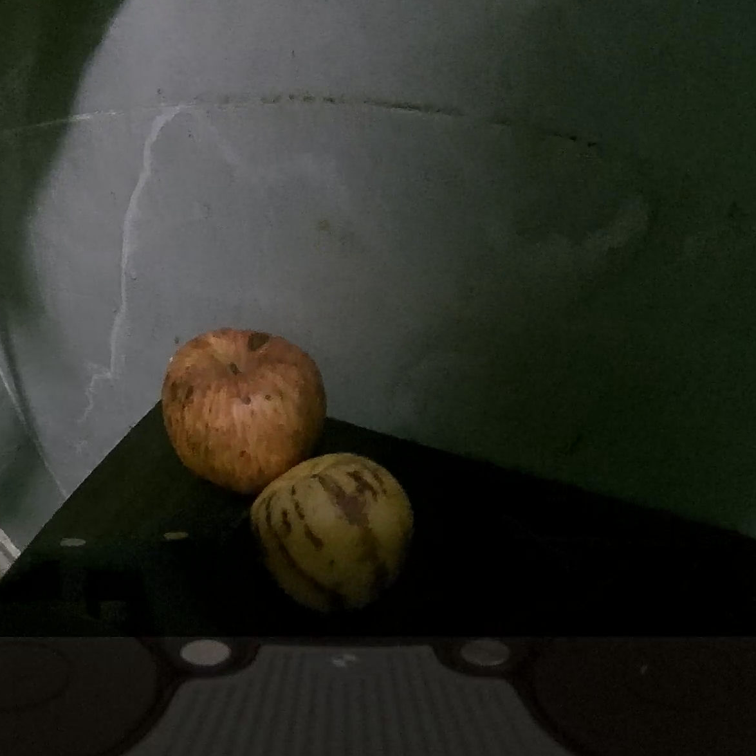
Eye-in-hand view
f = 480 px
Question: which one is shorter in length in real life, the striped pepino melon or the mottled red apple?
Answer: striped pepino melon

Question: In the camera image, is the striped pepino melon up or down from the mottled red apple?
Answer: down

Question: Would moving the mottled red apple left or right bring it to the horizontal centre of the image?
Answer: right

